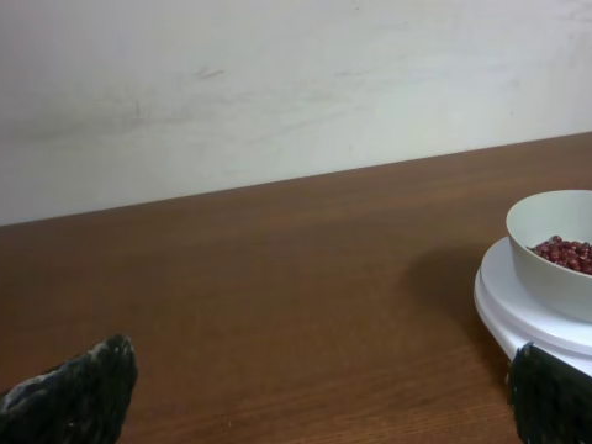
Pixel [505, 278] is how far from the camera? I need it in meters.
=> Looking through the camera, pixel [505, 278] is about 0.300 meters away.
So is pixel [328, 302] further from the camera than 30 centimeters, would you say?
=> Yes
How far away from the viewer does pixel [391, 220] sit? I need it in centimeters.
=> The distance from the camera to pixel [391, 220] is 47.9 centimeters.
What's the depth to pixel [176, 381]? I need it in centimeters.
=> The depth of pixel [176, 381] is 31.9 centimeters.
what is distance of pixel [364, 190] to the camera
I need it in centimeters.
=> The estimated depth of pixel [364, 190] from the camera is 56.3 centimeters.
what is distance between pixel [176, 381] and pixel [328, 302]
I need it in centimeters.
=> Taking depth into account, pixel [176, 381] and pixel [328, 302] are 14.2 centimeters apart.
